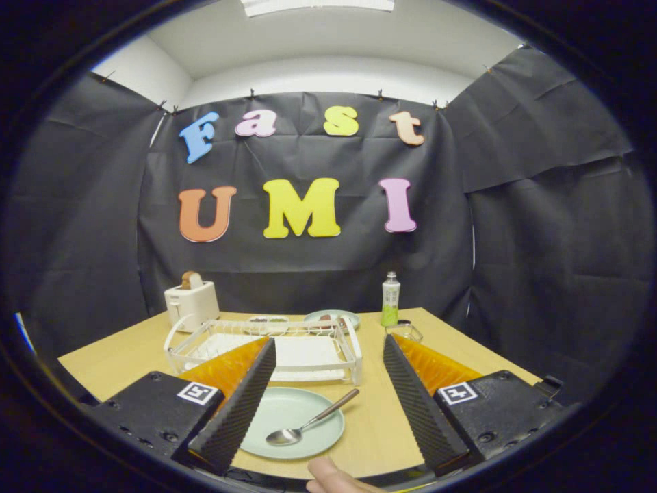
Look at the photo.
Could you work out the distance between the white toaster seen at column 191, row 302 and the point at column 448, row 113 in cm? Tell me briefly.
Around 174.0 centimeters, point to point.

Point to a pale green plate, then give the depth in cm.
column 292, row 415, 24.9 centimeters

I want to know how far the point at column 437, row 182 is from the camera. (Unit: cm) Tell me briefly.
Around 103.0 centimeters.

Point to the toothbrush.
I can't find the toothbrush in this picture.

